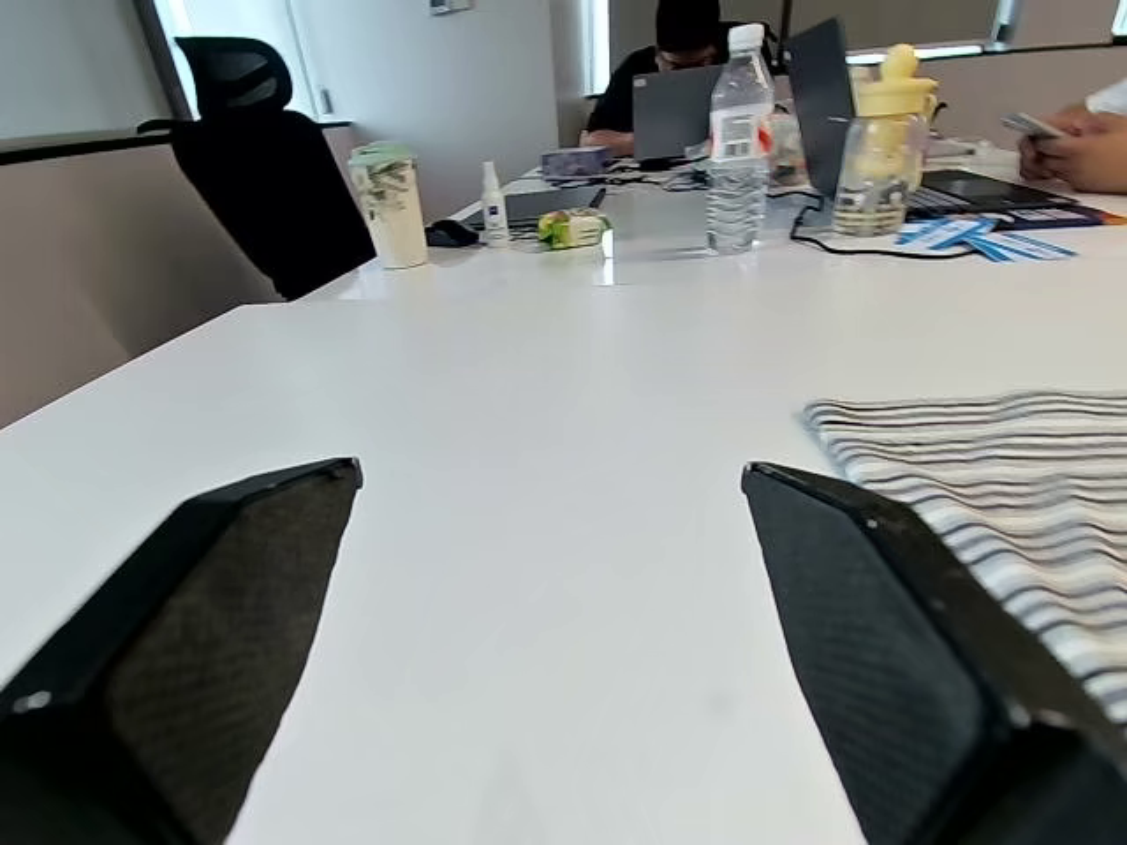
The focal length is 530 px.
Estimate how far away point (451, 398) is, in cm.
41.1
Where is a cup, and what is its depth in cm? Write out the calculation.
Position in the image: (391, 201)
Opposite edges: (361, 210), (419, 201)
Size in pixels = sqrt((419 - 361)^2 + (210 - 201)^2) = 59 px
Actual size ≈ 7.9 cm
Depth = focal length * actual size / size in pixels = 530 * 7.9 / 59 = 71.0 cm
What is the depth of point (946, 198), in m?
0.747
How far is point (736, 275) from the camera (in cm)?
58.3
